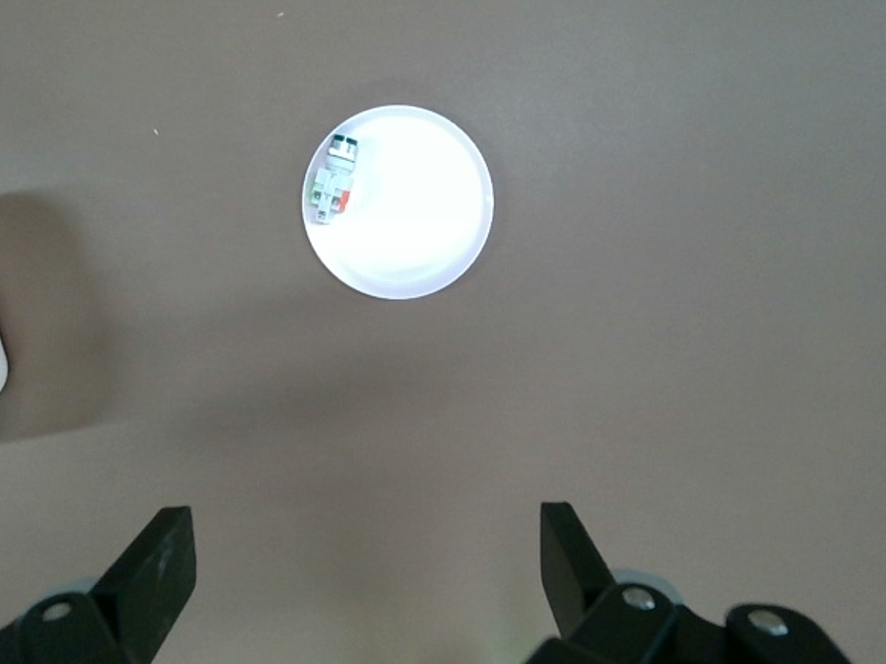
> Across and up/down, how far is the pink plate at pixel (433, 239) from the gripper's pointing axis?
Right by 42 millimetres, then up by 72 millimetres.
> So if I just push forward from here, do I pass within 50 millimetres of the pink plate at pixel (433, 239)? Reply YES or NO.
NO
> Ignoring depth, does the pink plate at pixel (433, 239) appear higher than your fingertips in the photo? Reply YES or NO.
YES.
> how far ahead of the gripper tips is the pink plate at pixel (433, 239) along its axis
Approximately 432 millimetres.
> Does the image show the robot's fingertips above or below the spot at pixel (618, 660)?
Above.
